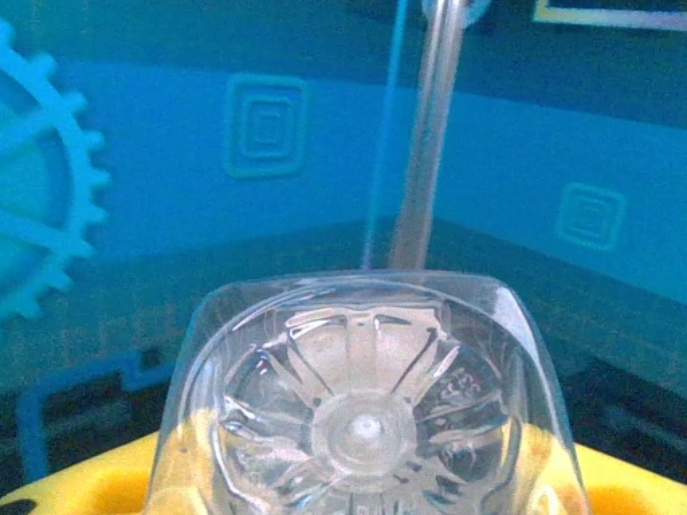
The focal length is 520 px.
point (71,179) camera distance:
47.3 cm
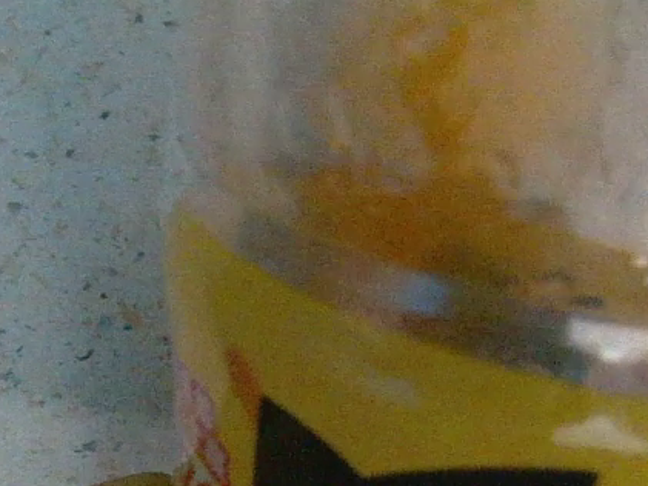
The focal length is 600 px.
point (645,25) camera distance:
8.5 cm
